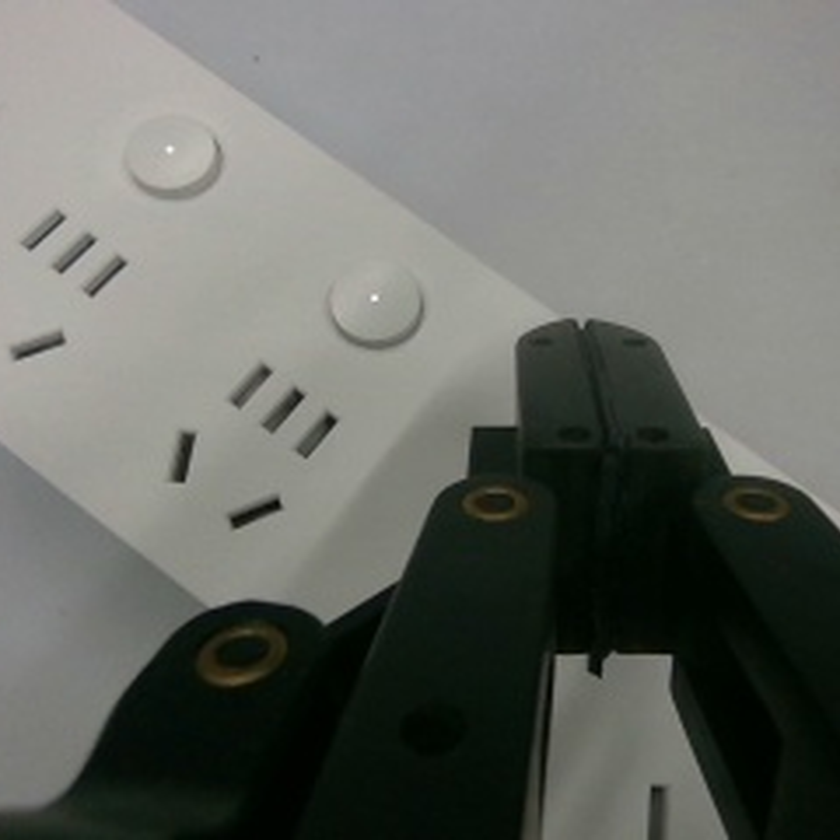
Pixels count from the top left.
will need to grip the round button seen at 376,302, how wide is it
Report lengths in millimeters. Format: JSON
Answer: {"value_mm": 14}
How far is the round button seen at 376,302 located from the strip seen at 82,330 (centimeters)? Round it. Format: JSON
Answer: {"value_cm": 4}
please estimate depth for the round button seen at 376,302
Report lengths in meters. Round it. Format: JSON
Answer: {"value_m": 0.12}
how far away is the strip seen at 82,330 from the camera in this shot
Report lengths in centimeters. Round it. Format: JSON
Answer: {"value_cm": 12}
